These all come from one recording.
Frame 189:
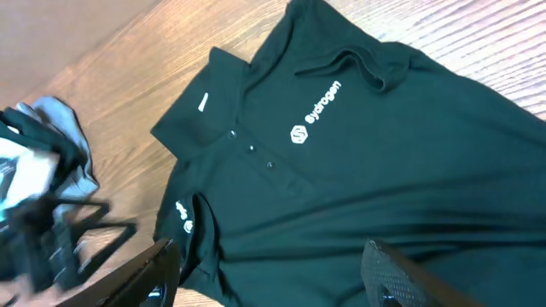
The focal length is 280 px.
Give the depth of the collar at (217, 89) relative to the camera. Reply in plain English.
Approximately 43.7 cm.
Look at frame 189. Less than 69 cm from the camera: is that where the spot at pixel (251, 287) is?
yes
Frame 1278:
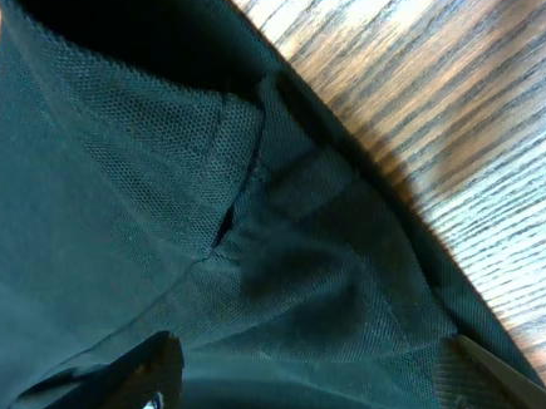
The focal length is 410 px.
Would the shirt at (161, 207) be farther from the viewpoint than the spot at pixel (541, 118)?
yes
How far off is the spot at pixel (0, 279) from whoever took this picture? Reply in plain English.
Depth: 20.6 cm.
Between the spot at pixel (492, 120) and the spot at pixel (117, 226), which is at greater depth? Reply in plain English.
the spot at pixel (117, 226)
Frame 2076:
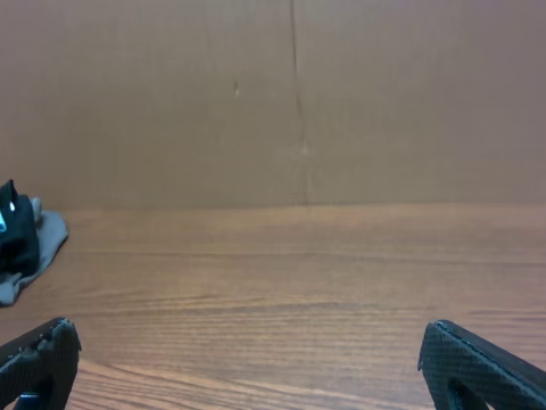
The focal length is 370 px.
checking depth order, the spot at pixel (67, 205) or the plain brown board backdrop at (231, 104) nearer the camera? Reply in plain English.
The nearer one is the plain brown board backdrop at (231, 104).
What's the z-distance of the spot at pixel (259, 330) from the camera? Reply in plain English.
41.2 cm, roughly.
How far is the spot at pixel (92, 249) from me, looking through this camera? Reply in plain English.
About 62.0 cm from the camera.
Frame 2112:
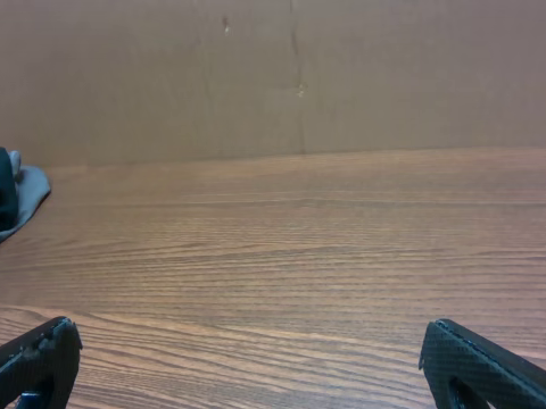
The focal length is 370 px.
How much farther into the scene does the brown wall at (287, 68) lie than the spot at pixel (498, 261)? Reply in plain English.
That's about 20.7 cm.
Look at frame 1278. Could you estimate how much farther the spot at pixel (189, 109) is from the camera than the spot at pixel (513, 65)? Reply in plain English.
Roughly 2.0 cm farther from the camera.
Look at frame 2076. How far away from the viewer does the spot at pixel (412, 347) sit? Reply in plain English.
I'd say 37.0 cm.
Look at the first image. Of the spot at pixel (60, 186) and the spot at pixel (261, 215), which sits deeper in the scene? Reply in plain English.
It's the spot at pixel (60, 186).
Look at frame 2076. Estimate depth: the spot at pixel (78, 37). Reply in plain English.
Roughly 60.0 cm from the viewpoint.
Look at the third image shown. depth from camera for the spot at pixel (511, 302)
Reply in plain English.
I'd say 41.1 cm.
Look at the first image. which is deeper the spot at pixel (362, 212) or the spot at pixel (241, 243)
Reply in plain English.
The more distant is the spot at pixel (241, 243).
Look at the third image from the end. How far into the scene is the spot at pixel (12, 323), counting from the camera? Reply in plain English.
I'd estimate 22.7 cm.
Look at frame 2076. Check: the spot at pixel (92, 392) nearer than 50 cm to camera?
yes
